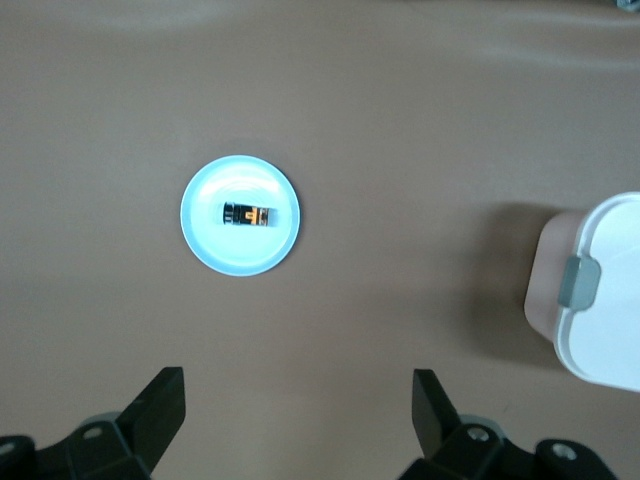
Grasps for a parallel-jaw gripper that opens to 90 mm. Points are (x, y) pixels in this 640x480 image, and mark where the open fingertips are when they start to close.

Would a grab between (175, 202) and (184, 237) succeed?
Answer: No

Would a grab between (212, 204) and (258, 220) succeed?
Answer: No

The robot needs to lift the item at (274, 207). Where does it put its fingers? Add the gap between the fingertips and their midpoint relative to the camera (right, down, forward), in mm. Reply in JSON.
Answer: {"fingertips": [[238, 194], [243, 230]], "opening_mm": 57, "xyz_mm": [-128, -49, 601]}

